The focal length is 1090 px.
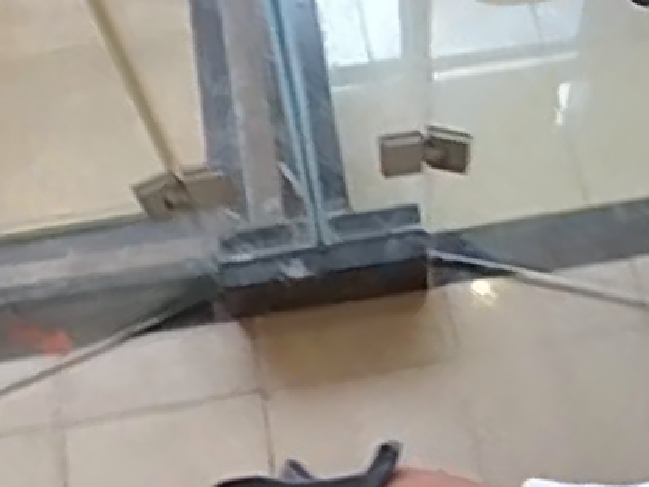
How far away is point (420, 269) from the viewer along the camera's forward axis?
149.1 cm

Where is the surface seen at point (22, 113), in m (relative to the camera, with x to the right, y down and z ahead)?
(-0.443, -0.192, 1.663)

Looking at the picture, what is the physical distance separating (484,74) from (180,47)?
50.8cm

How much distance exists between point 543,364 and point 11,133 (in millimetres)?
851

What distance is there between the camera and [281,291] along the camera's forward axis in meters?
1.545

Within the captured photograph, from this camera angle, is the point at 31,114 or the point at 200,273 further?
the point at 31,114

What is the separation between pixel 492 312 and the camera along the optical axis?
151.9 cm

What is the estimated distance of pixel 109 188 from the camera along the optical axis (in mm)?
1691

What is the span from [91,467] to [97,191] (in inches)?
17.01

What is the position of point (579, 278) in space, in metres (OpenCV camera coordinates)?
(0.359, 0.050, 1.508)

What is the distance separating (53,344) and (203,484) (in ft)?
1.024

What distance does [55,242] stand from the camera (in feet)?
5.240

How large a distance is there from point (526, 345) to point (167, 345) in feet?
1.637

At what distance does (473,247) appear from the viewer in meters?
1.537

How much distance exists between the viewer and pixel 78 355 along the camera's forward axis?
5.037ft

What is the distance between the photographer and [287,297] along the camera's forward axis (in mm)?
1550

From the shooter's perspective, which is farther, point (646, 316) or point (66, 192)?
point (66, 192)

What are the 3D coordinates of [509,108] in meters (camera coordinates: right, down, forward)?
(0.267, -0.195, 1.560)

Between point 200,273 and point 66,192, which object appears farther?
point 66,192

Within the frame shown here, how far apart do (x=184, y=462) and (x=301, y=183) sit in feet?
1.309

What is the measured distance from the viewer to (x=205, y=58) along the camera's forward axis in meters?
1.702
